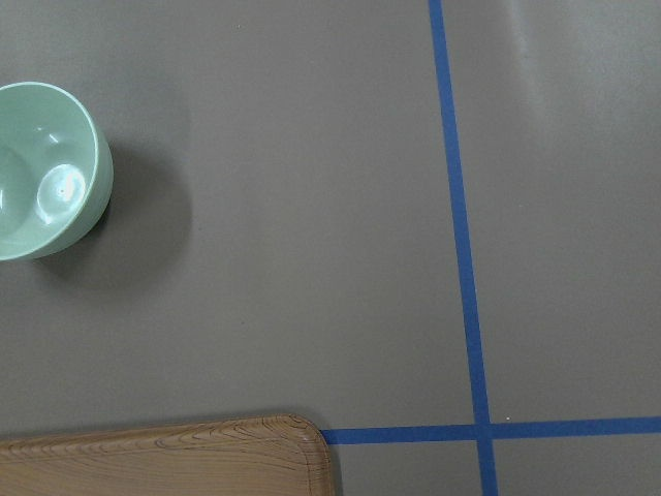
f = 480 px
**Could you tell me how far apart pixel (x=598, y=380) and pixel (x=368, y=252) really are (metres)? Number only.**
0.175

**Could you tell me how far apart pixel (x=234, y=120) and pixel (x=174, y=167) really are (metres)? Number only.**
0.062

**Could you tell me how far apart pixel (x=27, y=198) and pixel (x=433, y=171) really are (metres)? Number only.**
0.325

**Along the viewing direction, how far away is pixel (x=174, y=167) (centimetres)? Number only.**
38.6

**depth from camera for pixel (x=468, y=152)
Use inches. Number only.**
14.0

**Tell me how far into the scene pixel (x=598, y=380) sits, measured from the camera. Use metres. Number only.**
0.316

